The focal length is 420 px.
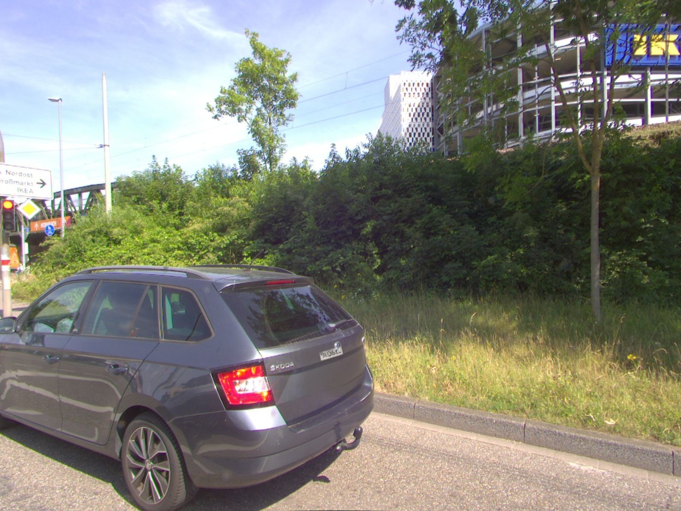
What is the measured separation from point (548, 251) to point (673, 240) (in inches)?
107

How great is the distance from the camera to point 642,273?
342 inches

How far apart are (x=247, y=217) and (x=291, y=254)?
213 cm

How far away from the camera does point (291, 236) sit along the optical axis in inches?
499

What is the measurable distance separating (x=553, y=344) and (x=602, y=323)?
1453 millimetres

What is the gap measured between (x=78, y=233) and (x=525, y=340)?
55.9 feet

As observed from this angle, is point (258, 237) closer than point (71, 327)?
No

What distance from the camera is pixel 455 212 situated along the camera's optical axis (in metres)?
11.2

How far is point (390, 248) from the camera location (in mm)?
11118

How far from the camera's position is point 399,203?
485 inches

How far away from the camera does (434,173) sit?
39.8 feet

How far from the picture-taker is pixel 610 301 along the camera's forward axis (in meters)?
8.53

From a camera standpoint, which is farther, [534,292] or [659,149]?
[659,149]

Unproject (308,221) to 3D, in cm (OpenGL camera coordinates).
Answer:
(-90, 92, -1168)

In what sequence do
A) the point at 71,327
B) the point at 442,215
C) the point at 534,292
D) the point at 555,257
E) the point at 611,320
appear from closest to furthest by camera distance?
the point at 71,327
the point at 611,320
the point at 534,292
the point at 555,257
the point at 442,215

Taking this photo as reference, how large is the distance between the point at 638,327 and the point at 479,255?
3705 millimetres

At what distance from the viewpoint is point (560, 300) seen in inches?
357

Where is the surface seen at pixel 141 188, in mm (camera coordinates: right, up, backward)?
(-10504, 3384, -22010)

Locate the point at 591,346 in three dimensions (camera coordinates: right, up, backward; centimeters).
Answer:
(364, -127, -608)

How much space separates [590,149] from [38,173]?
13.6 metres

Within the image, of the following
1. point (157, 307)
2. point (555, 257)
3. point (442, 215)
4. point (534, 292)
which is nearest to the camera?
point (157, 307)

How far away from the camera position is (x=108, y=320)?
3.22m

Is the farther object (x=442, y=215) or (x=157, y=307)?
(x=442, y=215)
